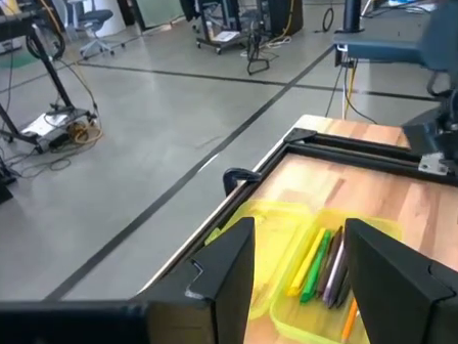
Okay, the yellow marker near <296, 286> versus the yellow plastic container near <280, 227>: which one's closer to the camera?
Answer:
the yellow marker
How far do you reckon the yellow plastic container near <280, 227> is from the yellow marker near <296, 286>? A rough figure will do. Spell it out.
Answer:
five inches
